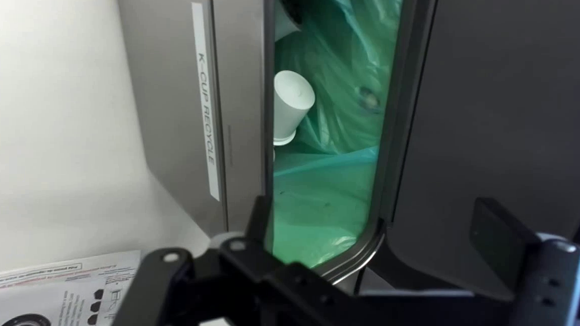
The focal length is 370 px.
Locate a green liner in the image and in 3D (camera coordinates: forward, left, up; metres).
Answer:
[324, 205], at (0.311, -0.029, -0.036)

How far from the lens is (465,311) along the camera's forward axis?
8.8 centimetres

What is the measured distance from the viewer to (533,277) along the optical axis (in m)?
0.090

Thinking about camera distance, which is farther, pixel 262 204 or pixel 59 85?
pixel 59 85

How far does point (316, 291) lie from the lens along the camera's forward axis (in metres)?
0.087

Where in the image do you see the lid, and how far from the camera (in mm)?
(496, 99), 211 mm

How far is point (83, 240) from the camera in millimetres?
364

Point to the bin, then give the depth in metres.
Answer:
(178, 89), 0.248 metres

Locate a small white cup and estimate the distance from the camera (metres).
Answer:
(294, 102), 0.289 metres

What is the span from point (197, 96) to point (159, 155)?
0.124 meters

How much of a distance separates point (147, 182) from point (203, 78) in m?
0.206

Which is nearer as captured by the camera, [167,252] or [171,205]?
[167,252]

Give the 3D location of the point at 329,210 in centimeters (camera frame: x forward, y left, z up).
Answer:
(30.9, -3.3, -4.0)

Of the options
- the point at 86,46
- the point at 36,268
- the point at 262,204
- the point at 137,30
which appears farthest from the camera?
the point at 36,268

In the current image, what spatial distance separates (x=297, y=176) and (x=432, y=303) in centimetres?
23.5

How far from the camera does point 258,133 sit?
7.13 inches

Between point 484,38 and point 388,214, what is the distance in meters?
0.138

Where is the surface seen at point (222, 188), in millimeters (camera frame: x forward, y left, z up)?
(235, 43, -16)

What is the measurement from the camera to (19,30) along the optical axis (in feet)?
0.907

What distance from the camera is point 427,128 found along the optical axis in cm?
24.0

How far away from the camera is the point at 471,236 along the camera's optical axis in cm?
15.8
